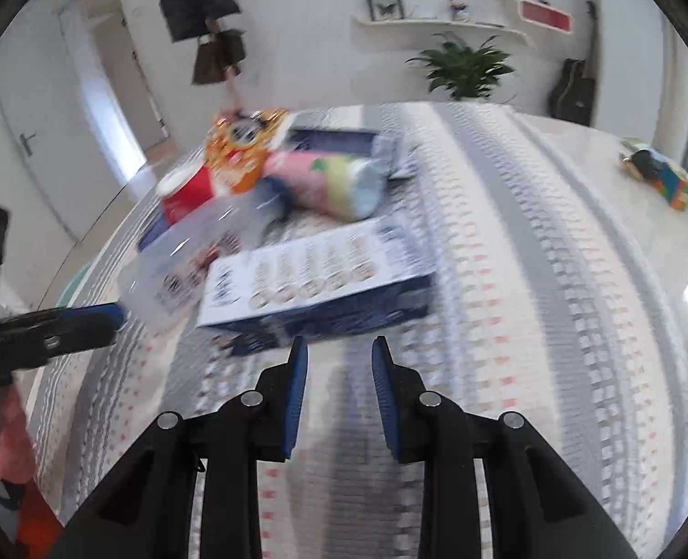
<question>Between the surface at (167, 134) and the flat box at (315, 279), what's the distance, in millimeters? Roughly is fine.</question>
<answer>3750 mm</answer>
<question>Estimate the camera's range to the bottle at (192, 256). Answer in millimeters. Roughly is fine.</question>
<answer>188 mm</answer>
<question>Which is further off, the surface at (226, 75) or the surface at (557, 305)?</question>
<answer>the surface at (226, 75)</answer>
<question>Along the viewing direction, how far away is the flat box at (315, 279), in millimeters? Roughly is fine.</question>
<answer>158 mm</answer>
